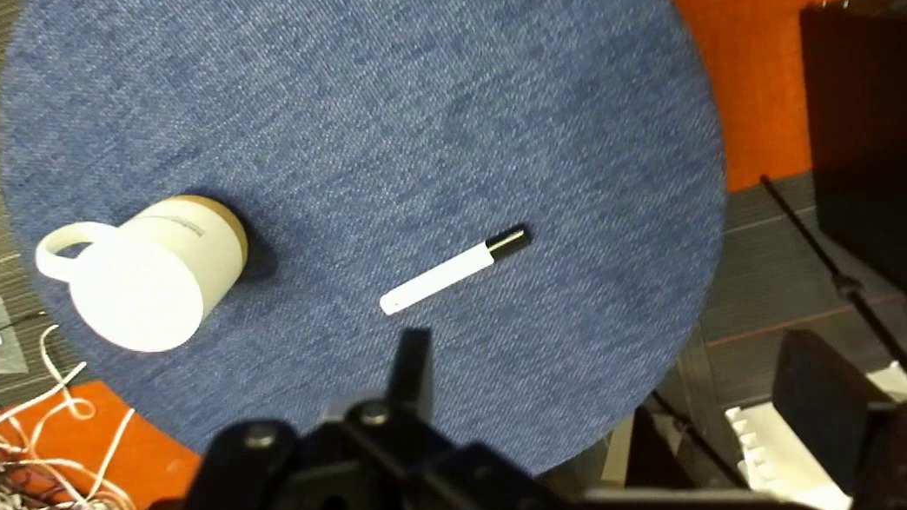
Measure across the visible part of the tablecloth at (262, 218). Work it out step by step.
Physical size ≈ 59.2 cm
Opposite edges: (12, 218), (724, 218)
Size in pixels = 724 - 12 = 712 px
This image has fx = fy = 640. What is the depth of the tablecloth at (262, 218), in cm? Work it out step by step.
Distance = focal length · physical size / size in pixels = 640 · 59.2 / 712 = 53.2 cm
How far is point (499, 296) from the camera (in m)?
0.56
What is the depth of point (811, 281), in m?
1.49
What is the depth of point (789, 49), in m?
1.27
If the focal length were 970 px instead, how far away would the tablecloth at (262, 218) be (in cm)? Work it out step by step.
Distance = focal length · physical size / size in pixels = 970 · 59.2 / 712 = 80.7 cm
